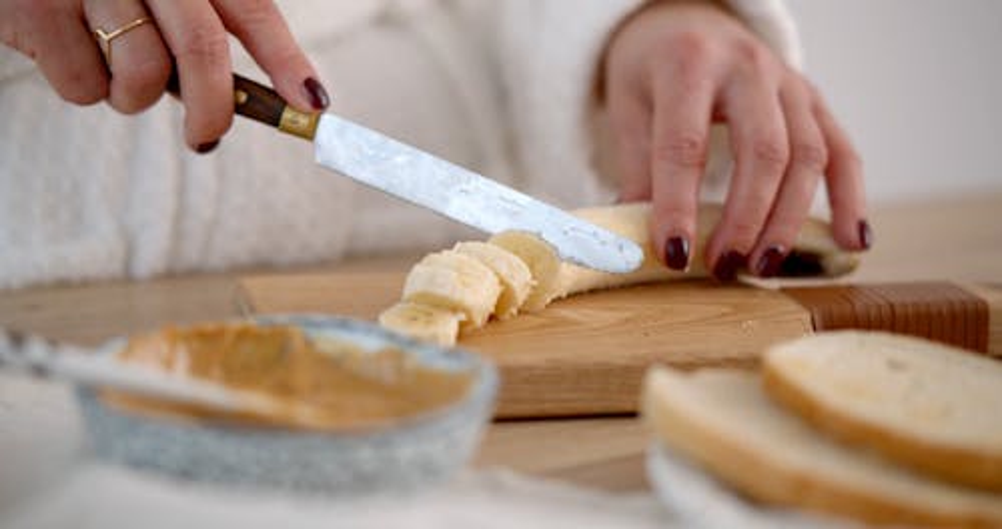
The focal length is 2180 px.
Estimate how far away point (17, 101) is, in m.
1.02
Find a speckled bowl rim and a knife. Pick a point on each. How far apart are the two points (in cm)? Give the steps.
Speckled bowl rim: at (351, 325), depth ≈ 68.1 cm
Knife: at (433, 183), depth ≈ 84.7 cm
Difference in the image plane ≈ 5.5 cm
Depth difference = 84.7 - 68.1 = 16.6 cm
Total distance = sqrt(difference in the image plane^2 + depth difference^2) = sqrt(5.5^2 + 16.6^2) = 17.5 cm
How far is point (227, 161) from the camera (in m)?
1.07
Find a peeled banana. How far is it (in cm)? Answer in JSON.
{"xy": [548, 275], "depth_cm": 84.5}
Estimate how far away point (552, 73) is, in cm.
112.2
